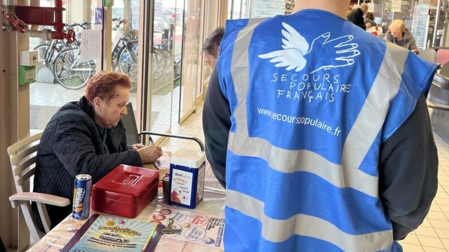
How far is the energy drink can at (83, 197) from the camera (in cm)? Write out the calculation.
Edges: (83, 174), (80, 220)
True span ≈ 18.5 cm
Apparent span = √((83 − 80)² + (220 − 174)²) = 46 px
Focal length ≈ 390 px
Depth = focal length × true span ÷ apparent span = 390 × 18.5 ÷ 46 = 156.8 cm
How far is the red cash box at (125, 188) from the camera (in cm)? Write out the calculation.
Edges: (91, 191), (157, 191)
True span ≈ 27.4 cm
Apparent span = 157 − 91 = 66 px
Depth = focal length × true span ÷ apparent span = 390 × 27.4 ÷ 66 = 161.9 cm
